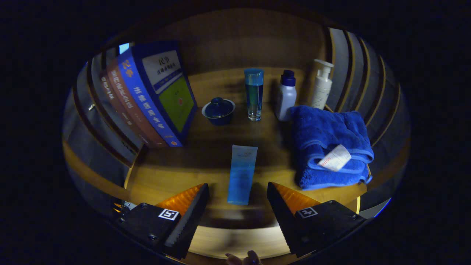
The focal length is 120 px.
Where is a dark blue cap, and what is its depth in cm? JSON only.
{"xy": [288, 79], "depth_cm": 18.1}
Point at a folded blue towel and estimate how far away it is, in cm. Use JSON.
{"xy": [329, 145], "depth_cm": 12.6}
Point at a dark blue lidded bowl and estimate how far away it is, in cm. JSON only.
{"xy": [218, 110], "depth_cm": 23.8}
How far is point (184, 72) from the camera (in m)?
0.25
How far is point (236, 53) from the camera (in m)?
0.22
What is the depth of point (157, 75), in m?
0.15
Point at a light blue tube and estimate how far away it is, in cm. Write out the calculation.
Pixel: (240, 173)
Endpoints: (230, 174), (253, 176)
Apparent size = sqrt((253 - 230)^2 + (176 - 174)^2) = 23 px
Physical size: about 3.7 cm
Depth = focal length * physical size / apparent size = 120 * 3.7 / 23 = 19.3 cm
